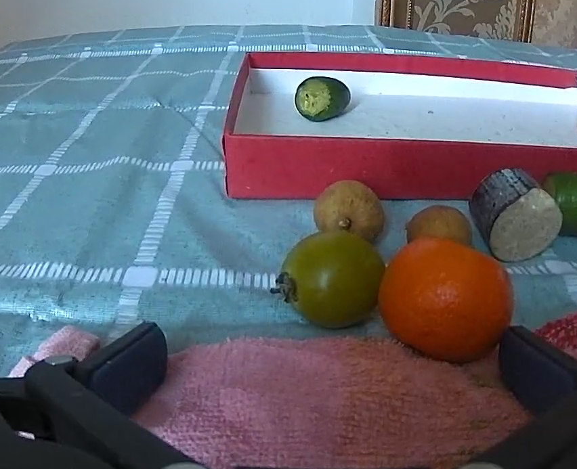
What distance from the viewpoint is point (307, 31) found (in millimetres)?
654

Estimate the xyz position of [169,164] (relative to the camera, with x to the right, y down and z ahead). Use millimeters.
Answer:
(-69, -40, 286)

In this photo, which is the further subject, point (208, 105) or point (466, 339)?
point (208, 105)

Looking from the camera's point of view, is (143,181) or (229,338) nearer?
(229,338)

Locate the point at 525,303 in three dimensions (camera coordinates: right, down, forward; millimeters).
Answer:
(92, 28, 181)

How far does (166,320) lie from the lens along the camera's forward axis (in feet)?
0.577

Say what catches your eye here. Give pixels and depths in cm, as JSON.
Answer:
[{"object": "green-brown fruit", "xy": [332, 280], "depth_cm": 15.8}, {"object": "red tray", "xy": [415, 170], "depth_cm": 24.3}, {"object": "teal checked tablecloth", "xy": [9, 187], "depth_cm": 26.1}, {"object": "pink towel", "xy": [347, 404], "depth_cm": 12.3}, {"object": "small green fruit", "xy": [322, 97], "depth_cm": 32.9}]

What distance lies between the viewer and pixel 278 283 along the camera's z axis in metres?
0.166

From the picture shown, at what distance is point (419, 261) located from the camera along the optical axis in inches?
5.71

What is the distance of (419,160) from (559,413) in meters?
0.182

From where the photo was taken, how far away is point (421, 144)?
23.5cm

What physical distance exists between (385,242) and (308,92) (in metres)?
0.155

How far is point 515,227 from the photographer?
197 millimetres

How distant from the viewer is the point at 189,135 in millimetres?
324

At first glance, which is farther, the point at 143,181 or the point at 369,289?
the point at 143,181

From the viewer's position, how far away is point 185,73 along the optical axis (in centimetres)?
45.8

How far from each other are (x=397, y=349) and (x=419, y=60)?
0.321 meters

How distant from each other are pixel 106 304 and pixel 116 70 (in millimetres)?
367
